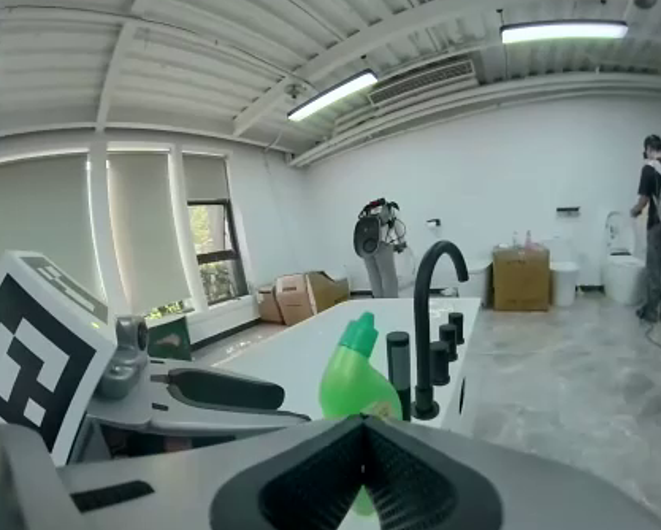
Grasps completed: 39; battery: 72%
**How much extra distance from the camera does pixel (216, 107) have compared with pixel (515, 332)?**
1.14m.

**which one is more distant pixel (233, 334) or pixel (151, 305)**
Pixel (233, 334).

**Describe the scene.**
A gripper is near a green bottle beside a white counter with a black faucet. Behind it is a white room with cardboard boxes, toilets and two people. Tall windows with blinds line the left side, and lights hang from the ceiling.

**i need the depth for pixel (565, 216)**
2.05m.

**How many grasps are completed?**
39 grasps

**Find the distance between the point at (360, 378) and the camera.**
0.17m.

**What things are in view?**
A green bottle, a black curved faucet, a white counter, cardboard boxes, toilets, window blinds, two people and parts of a gripper are in view.

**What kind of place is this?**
A white indoor room with bathroom fixtures

